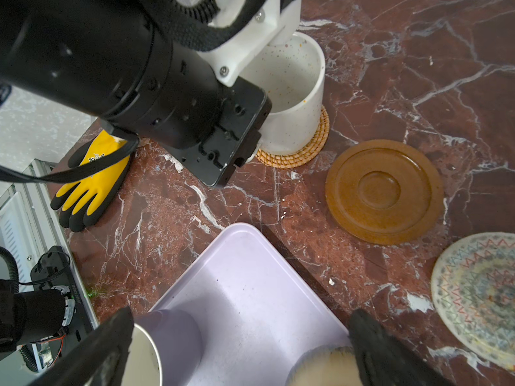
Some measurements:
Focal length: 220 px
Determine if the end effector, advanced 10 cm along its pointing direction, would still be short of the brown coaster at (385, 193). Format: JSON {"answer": true}
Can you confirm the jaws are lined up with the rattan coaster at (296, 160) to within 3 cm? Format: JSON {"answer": false}
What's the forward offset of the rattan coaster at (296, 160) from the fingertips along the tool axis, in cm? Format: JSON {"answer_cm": 20.6}
